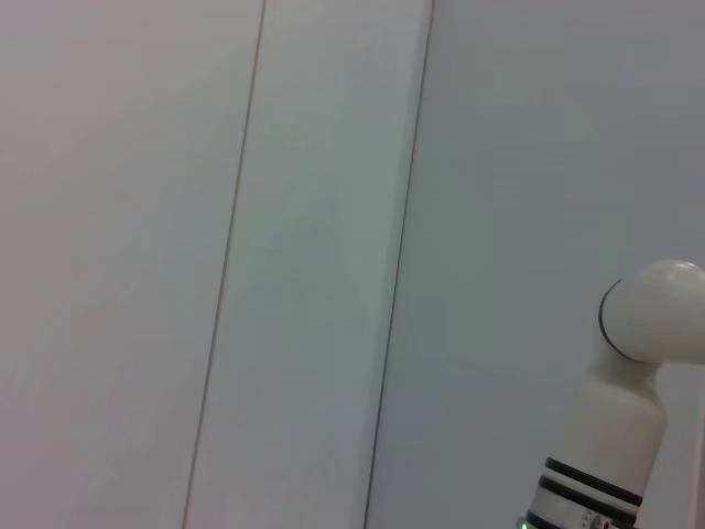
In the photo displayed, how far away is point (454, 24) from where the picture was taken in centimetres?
96.5

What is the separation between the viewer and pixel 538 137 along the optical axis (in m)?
0.88

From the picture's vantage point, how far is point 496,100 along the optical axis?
3.004 ft

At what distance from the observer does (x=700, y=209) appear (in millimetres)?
779

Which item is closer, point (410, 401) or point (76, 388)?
point (76, 388)

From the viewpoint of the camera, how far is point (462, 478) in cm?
86.9

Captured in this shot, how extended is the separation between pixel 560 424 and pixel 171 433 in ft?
1.59

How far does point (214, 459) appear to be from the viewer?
1.986ft

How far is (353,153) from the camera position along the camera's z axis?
2.629 ft

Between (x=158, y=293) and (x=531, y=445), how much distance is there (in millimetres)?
526

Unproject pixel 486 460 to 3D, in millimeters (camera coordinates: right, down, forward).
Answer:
(178, 243, 856)

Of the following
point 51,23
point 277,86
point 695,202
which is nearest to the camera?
point 51,23

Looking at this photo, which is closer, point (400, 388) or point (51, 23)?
point (51, 23)

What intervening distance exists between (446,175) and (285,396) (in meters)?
0.40

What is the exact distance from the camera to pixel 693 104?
2.623 feet

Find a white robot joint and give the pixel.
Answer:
(649,314)

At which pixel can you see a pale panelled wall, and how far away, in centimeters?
[219, 265], 58.6 centimeters

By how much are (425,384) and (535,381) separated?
14.5 cm

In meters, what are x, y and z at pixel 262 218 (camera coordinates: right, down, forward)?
(-0.079, -0.048, 0.641)
